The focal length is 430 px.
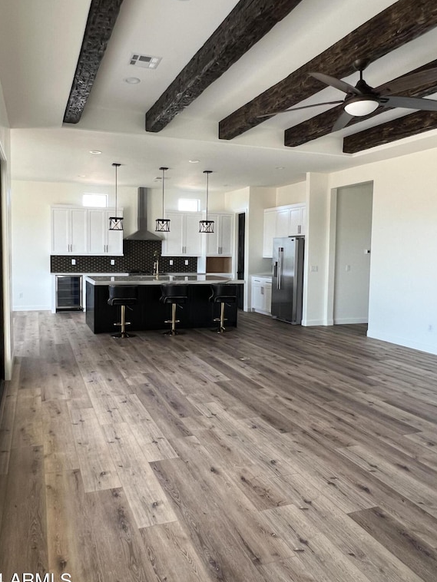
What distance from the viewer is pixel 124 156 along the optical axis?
681 cm

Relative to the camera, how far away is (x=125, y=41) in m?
3.66

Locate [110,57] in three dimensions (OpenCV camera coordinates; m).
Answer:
(-1.00, -2.18, 3.98)

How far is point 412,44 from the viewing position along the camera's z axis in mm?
3753

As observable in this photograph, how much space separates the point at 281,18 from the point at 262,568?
3.19 metres

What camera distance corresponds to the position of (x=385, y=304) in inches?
278

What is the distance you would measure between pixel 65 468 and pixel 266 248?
790 cm

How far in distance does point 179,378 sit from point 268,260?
606 cm

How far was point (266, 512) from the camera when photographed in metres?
2.40

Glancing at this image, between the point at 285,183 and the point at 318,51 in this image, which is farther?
the point at 285,183

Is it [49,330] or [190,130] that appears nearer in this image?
[190,130]

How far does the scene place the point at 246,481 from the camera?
8.90 feet

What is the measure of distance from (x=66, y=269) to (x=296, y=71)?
7.20 m

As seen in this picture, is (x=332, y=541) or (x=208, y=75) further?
(x=208, y=75)

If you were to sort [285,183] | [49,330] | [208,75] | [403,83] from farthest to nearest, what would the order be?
[285,183], [49,330], [208,75], [403,83]

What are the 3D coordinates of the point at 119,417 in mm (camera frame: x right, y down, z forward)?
(-843, 1072, 3686)

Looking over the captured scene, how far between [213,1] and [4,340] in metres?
3.74

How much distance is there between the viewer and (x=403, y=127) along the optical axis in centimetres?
564

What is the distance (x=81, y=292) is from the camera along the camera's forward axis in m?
9.61

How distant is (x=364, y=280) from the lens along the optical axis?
28.7 ft

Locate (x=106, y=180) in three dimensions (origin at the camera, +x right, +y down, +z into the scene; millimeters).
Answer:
(-2411, -2386, 9217)

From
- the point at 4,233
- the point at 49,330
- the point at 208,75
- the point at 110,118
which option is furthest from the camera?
the point at 49,330

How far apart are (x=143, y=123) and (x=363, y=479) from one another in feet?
15.6
